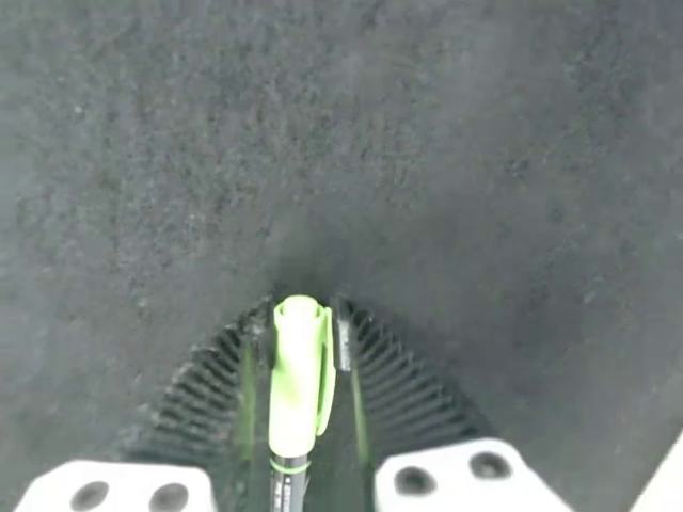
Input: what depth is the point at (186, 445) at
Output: 83 millimetres or so.
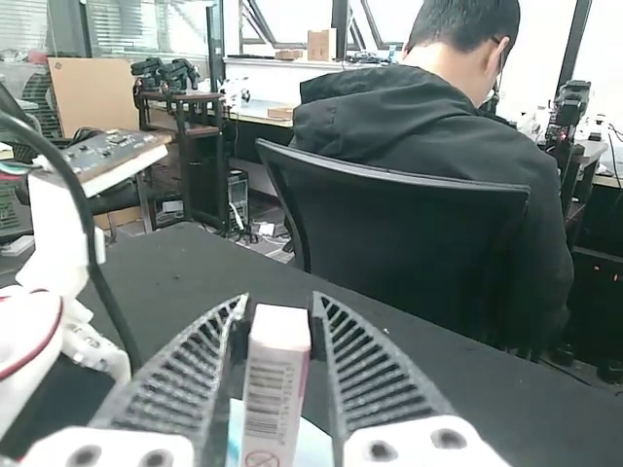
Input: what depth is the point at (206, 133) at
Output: 2091 millimetres or so.
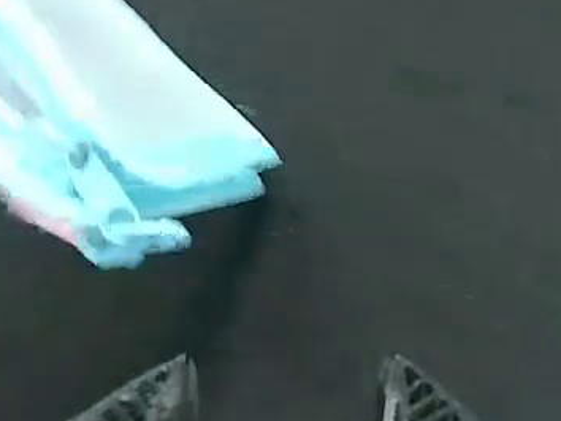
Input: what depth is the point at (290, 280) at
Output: 332 millimetres or so.
